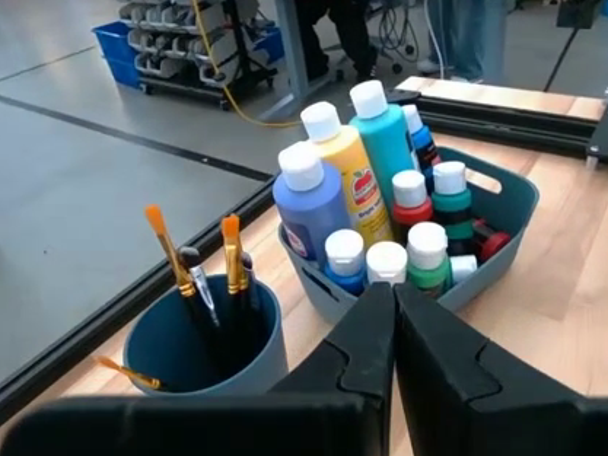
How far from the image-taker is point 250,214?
0.557 metres

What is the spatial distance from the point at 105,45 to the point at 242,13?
1198mm

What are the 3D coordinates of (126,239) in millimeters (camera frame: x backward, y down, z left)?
(-2072, 49, 743)

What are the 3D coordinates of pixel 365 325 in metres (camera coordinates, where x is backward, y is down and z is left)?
(-0.081, 0.017, -0.011)

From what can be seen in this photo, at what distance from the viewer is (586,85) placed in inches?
98.63

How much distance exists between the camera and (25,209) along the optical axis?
94.87 inches

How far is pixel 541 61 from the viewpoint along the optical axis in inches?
112.58

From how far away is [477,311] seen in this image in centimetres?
39.3

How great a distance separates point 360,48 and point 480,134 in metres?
2.390

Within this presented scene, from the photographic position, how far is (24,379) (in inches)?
16.25

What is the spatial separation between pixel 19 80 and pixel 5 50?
2.285ft

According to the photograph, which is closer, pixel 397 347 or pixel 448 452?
pixel 448 452

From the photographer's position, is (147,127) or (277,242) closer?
(277,242)

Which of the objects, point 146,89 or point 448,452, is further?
point 146,89

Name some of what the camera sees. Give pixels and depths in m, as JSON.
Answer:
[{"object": "grey-blue bin", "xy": [509, 229], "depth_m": 0.413}]

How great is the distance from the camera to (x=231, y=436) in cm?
3.6

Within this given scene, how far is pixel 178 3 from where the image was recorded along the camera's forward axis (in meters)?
2.749

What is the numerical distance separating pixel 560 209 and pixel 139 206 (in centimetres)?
206.8
